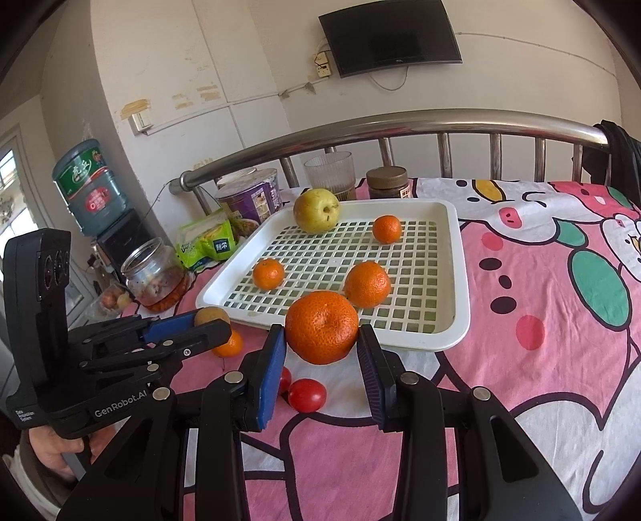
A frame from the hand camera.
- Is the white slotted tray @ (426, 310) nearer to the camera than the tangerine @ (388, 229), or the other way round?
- The white slotted tray is closer to the camera.
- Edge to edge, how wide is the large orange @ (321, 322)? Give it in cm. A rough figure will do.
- Best guess: 4 centimetres.
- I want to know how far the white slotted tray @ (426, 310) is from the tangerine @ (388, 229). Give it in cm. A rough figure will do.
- About 12 centimetres, straight-line.
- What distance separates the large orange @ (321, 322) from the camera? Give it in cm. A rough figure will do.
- 11 centimetres.
